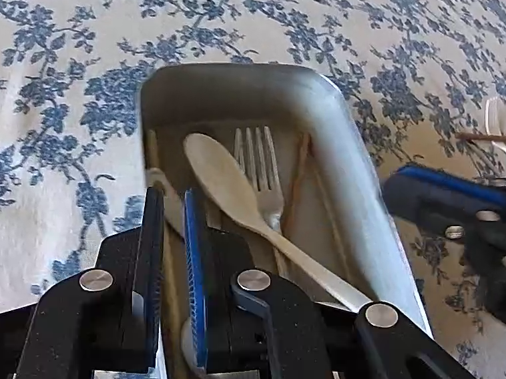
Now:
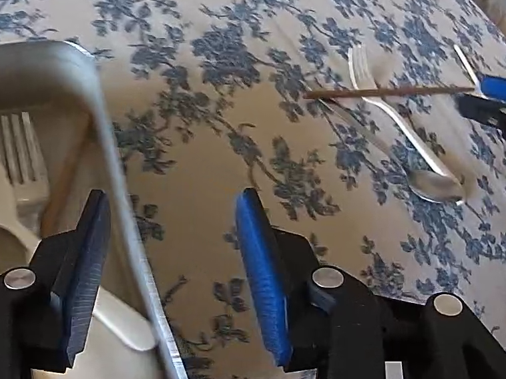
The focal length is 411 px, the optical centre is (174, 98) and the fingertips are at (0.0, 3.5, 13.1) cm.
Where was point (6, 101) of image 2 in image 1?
[232, 113]
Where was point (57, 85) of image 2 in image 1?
[287, 106]
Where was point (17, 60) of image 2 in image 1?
[264, 79]
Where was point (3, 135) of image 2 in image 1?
[247, 145]
